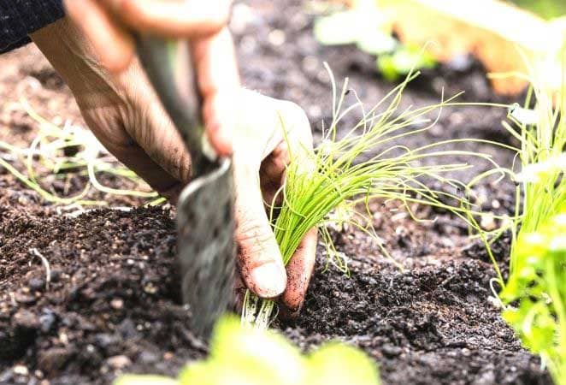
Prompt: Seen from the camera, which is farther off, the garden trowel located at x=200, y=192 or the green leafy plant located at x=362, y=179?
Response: the green leafy plant

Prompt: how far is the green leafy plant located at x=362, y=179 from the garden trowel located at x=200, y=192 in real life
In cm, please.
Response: 22.0 centimeters

